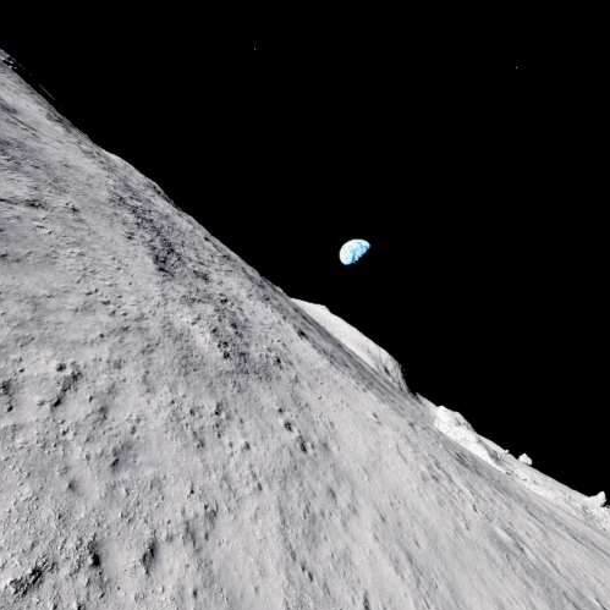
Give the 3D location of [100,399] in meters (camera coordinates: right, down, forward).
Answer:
(-5.42, 2.46, 10.37)

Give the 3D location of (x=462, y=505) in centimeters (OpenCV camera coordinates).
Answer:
(808, 1025, 2140)

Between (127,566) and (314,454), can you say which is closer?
(127,566)

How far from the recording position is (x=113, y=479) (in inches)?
338

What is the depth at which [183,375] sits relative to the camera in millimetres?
14378

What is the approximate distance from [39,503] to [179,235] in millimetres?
39562

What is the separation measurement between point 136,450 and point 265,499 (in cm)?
398

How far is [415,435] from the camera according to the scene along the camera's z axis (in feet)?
99.0

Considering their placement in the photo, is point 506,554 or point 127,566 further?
point 506,554

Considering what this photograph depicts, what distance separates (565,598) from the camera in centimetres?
1799

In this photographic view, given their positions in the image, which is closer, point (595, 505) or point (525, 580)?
point (525, 580)

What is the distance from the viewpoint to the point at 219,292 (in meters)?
30.6

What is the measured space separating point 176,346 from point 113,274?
207 inches

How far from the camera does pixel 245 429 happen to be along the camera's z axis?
14.0m

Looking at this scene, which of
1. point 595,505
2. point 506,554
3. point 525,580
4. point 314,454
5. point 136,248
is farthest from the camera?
point 595,505

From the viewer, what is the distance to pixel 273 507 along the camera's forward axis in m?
11.4

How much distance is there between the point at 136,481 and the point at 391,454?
16070mm

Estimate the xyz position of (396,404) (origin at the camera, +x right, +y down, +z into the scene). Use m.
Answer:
(9.63, 10.34, 42.88)

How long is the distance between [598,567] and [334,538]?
2245cm

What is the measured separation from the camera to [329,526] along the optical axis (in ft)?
40.5

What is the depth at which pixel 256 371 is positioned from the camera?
1986 centimetres

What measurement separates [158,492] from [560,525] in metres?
33.0

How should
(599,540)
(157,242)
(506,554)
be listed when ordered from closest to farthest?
1. (506,554)
2. (157,242)
3. (599,540)
